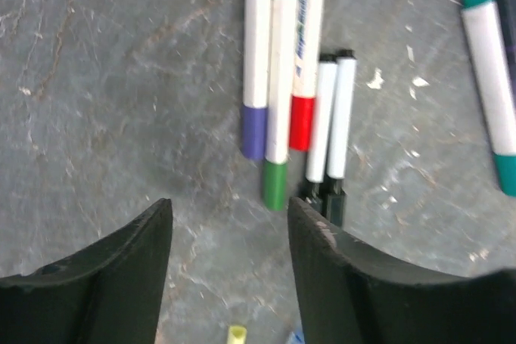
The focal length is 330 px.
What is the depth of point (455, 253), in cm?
21.8
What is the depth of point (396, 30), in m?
0.174
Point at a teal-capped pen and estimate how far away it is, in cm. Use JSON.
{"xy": [494, 94], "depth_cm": 17.7}
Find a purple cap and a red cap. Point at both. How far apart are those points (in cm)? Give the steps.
Purple cap: at (253, 132), depth ≈ 18.2 cm
Red cap: at (301, 123), depth ≈ 18.1 cm
Difference across the image ≈ 2.7 cm
Depth difference = 18.2 − 18.1 = 0.1 cm
Total distance = √(difference across the image² + depth difference²) = √(2.7² + 0.1²) = 2.7 cm
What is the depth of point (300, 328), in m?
0.237
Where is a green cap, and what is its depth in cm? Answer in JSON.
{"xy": [275, 185], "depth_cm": 19.2}
